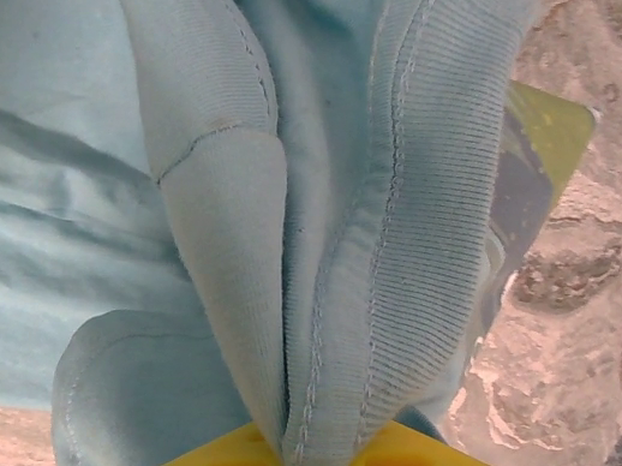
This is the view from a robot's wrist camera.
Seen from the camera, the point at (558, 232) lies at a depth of 33.2 cm.
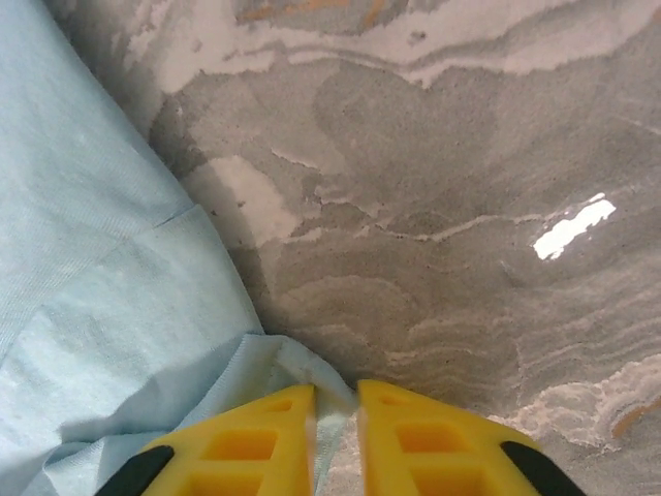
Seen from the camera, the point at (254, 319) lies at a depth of 9.0 cm.
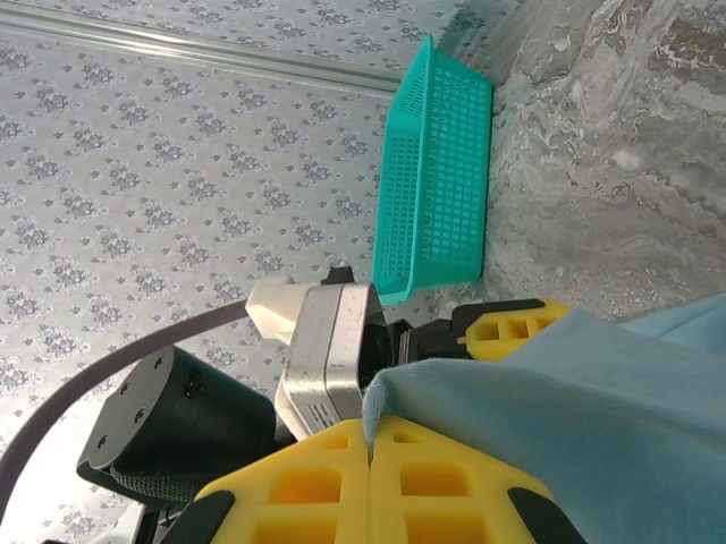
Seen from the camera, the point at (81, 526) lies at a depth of 72.1 cm.
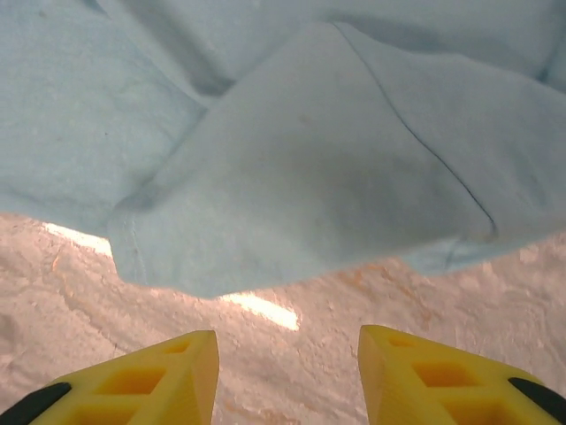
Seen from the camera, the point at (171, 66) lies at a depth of 17.3 cm.
